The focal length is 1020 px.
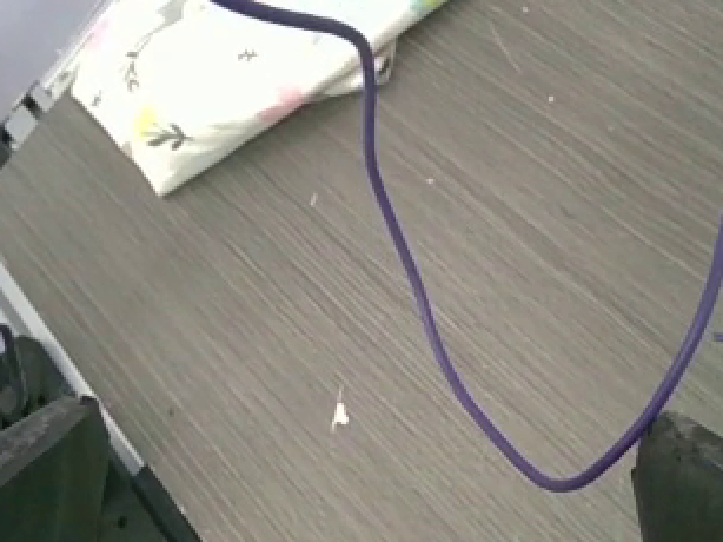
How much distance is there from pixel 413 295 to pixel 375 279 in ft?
0.081

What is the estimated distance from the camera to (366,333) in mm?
520

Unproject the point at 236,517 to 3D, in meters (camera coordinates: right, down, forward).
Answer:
(-0.064, 0.127, 0.523)

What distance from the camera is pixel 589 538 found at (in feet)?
1.423

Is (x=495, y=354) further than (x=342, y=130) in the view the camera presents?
No

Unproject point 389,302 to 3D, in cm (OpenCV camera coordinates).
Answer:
(1.5, 1.6, 51.8)

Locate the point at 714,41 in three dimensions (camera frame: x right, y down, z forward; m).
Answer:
(0.166, -0.107, 0.477)

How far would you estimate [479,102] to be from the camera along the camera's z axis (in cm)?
53.0

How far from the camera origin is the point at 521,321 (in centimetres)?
48.0

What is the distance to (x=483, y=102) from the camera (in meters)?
0.527

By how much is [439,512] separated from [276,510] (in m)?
0.089

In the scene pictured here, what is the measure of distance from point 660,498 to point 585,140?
14.84 inches

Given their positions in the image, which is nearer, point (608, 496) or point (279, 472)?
point (608, 496)

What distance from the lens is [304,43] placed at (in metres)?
0.561

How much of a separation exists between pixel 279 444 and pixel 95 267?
181 mm

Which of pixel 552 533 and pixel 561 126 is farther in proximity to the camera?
pixel 561 126

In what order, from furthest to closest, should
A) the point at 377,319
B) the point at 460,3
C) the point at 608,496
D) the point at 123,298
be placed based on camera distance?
1. the point at 123,298
2. the point at 460,3
3. the point at 377,319
4. the point at 608,496

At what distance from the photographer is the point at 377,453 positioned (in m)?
0.495

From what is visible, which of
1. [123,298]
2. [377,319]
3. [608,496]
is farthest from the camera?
[123,298]

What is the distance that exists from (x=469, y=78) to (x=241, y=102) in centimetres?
12.6

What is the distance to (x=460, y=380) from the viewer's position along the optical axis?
0.486m

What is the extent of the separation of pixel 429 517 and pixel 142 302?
8.85 inches

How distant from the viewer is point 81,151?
0.664m
